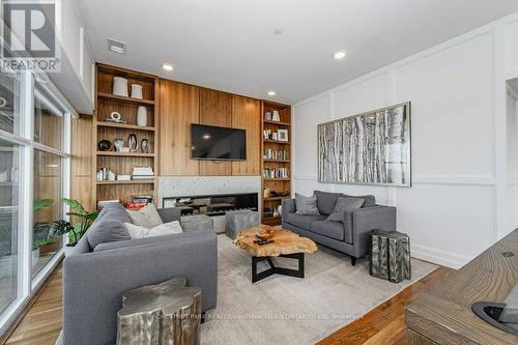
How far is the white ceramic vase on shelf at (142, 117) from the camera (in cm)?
378.9
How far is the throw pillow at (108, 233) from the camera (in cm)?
151.0
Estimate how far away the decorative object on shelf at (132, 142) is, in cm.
376.6
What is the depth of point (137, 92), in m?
3.715
